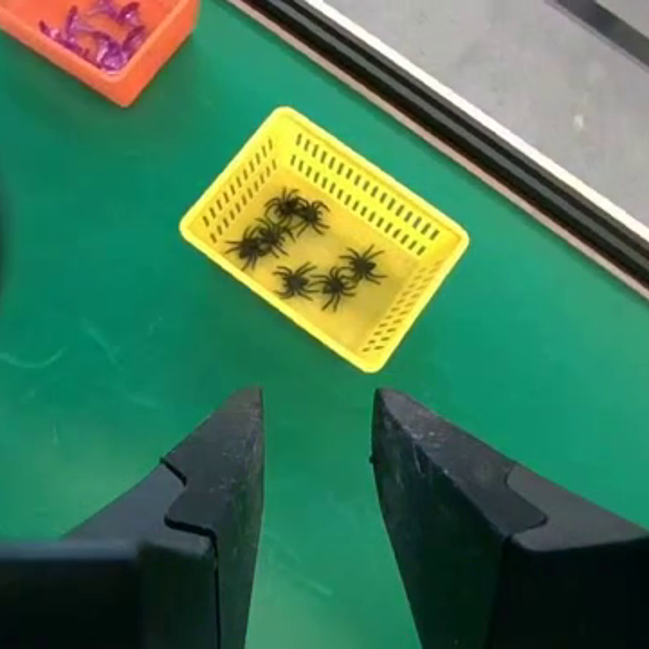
Quick sanity check: is the yellow basket @ (x=323, y=235) closer than 10 cm to the end effector tips? Return a boolean.
Answer:
False
